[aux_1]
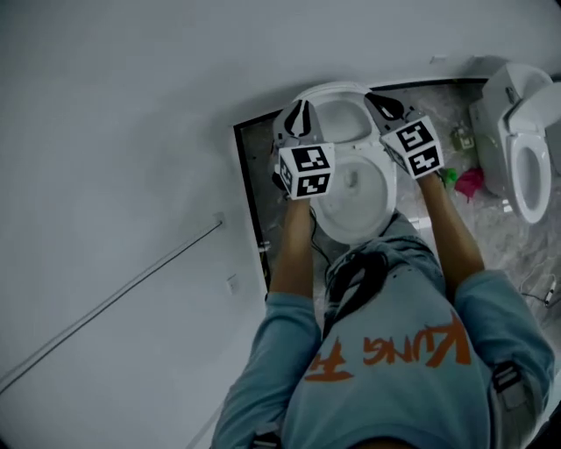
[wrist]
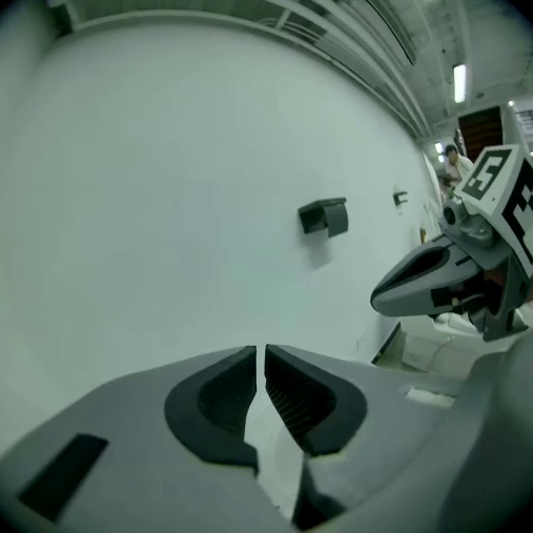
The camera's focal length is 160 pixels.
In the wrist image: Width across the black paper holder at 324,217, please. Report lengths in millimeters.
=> 108 mm
